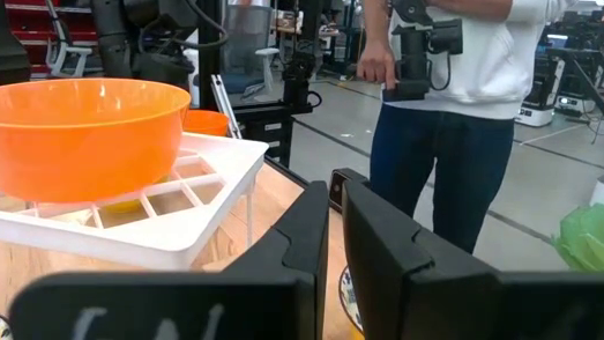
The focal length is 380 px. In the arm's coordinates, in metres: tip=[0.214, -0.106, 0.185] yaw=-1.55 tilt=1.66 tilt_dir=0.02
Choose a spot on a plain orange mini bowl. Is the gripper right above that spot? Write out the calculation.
Plain orange mini bowl: pixel (73, 139)
Where the gripper would land: (327, 315)
Gap right in the image ≈ -0.120 m
Gap up in the image ≈ 0.070 m
Image right, in the arm's axes = (cos(yaw), sin(yaw)) = (cos(-1.55), sin(-1.55)) = (0.021, -1.000)
Image up, in the arm's axes = (-sin(yaw), cos(yaw)) = (1.000, 0.021)
Move = gap right × image right + gap up × image up = -0.120 × (0.021, -1.000) + 0.070 × (1.000, 0.021) = (0.067, 0.121) m
Target = tip + move = (0.214, -0.106) + (0.067, 0.121) = (0.281, 0.015) m
Distance to move = √(0.067² + 0.121²) = 0.138 m
Lined up (within 0.02 m)? 0.138 ≥ 0.02, so no
